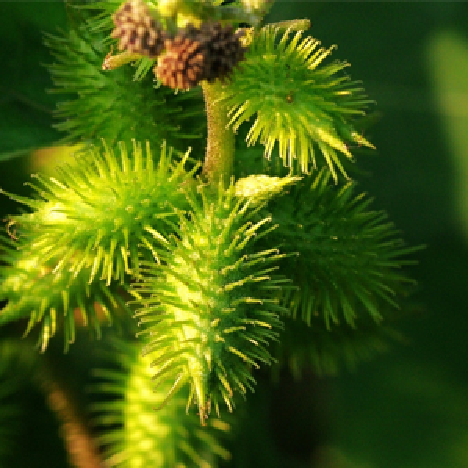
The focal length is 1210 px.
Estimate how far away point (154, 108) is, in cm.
12.5
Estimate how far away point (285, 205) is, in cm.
12.3
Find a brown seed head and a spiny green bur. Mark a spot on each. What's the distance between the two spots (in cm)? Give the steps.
Brown seed head: pixel (199, 55), depth: about 10.5 cm
Spiny green bur: pixel (212, 304), depth: about 11.2 cm
Gap in the image plane: about 2.2 cm
Depth gap = 11.2 - 10.5 = 0.7 cm
Total distance = sqrt(gap in the image plane^2 + depth gap^2) = sqrt(2.2^2 + 0.7^2) = 2.3 cm
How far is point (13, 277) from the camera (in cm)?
12.9
